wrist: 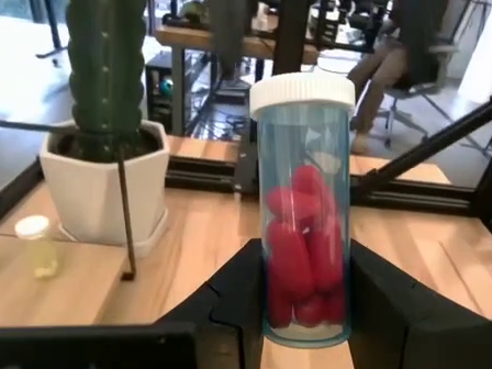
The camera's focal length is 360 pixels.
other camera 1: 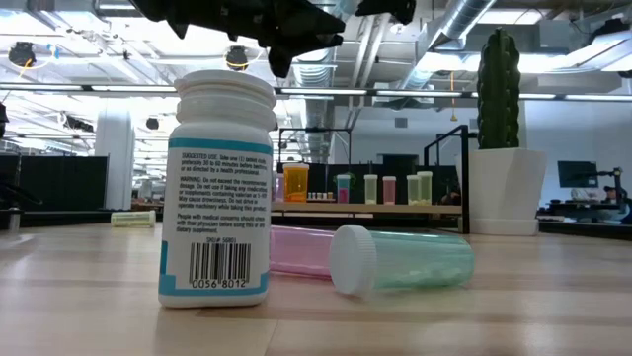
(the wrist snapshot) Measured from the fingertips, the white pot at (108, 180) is 30.0 centimeters away.
